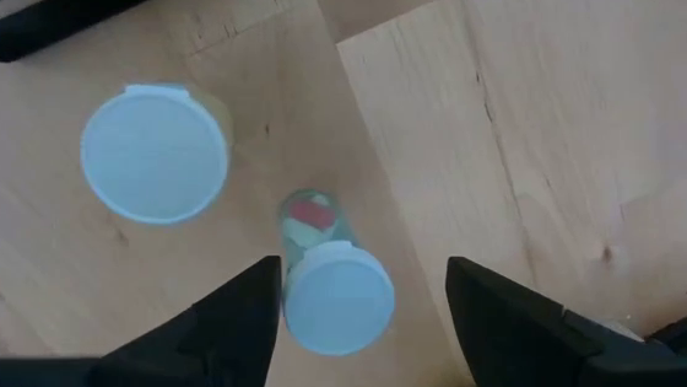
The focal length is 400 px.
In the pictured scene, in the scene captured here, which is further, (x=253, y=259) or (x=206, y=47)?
(x=253, y=259)

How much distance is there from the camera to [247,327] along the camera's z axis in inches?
2.80

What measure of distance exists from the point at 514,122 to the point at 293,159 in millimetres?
84

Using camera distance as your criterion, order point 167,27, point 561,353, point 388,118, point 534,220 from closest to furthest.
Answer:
1. point 561,353
2. point 167,27
3. point 388,118
4. point 534,220

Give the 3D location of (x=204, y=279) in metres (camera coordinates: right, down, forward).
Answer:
(-0.051, 0.032, 0.145)

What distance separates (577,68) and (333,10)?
0.094 meters

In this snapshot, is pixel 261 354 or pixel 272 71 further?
pixel 272 71

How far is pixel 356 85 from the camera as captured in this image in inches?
5.38

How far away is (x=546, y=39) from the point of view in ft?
0.477

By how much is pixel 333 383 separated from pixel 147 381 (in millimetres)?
145

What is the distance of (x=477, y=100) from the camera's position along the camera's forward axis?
0.147 m

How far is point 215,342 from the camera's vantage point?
0.060m

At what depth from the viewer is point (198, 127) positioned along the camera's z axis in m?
0.072

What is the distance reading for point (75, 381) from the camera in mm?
34

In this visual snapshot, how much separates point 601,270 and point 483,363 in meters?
0.129

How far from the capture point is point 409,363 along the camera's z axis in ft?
0.572

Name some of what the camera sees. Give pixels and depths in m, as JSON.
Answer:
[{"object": "bottle", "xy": [335, 295], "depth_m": 0.086}]

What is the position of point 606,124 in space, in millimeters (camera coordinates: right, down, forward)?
(105, -27, 160)
